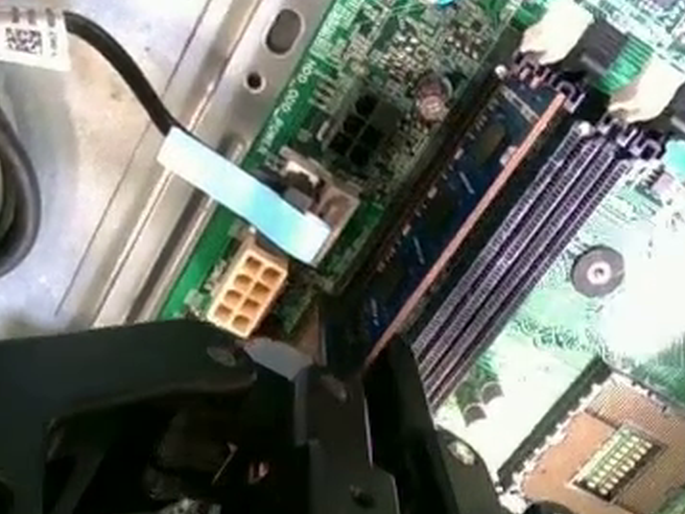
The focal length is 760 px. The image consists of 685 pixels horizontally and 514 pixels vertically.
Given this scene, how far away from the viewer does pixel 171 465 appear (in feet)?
0.33

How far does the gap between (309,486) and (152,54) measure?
11.4cm

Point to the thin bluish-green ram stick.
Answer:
(471,227)

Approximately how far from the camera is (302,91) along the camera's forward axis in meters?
0.15

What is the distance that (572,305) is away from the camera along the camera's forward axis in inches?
6.94

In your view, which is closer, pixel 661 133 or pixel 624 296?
pixel 661 133

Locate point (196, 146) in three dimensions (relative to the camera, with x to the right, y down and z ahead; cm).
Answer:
(-2.7, -2.0, 13.9)

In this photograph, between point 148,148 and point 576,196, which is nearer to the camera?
point 576,196

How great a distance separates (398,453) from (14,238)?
10.4cm

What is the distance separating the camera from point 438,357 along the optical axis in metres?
0.16

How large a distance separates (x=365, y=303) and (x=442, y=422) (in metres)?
0.05

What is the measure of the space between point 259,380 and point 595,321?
99mm

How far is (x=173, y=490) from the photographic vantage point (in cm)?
9.9

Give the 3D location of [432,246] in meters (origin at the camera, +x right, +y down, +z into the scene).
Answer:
(0.017, -0.002, 0.143)

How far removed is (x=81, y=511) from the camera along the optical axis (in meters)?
0.09

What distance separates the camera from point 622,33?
150mm

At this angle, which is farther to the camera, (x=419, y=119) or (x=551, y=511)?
(x=419, y=119)

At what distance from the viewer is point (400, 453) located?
0.358 feet
